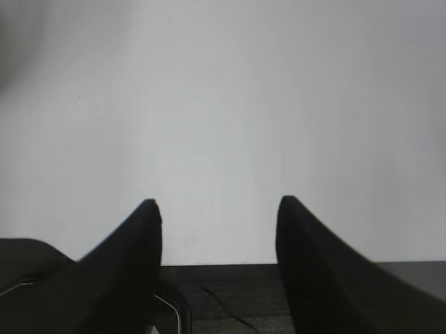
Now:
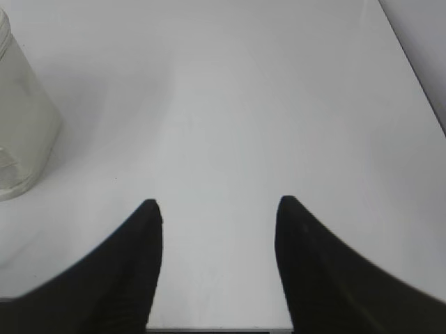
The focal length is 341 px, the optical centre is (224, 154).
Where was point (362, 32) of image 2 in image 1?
out of view
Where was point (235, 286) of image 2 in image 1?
[224, 225]
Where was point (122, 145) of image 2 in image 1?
[80, 51]
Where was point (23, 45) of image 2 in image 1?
out of view
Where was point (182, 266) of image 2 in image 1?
[165, 205]
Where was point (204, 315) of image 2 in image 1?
[191, 255]
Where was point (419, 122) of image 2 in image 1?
out of view
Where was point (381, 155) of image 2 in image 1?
[402, 66]
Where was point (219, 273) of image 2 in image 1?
[206, 211]
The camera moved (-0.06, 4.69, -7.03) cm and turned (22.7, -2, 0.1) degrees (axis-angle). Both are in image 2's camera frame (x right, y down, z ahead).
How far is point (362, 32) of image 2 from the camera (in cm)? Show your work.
In image 1: out of view, so can't triangulate
Depth by eye ~ 53.1 cm
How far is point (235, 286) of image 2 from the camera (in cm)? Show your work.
In image 1: (224, 225)
Lens distortion: small
Without the rotation = (224, 225) rotated by (-22.7, 2, -0.1) degrees = (237, 388)
Parallax in y = 388 - 286 = 102 px
Pixels from centre = 388 - 154 = 234 px
Depth = (focal length * move down - pixels from centre * move ahead) / parallax = (341 * 4.69 - 234 * (-7.03)) / 102 = (1599.29 - (-1645.02)) / 102 = 3244.31 / 102 = 31.8 cm
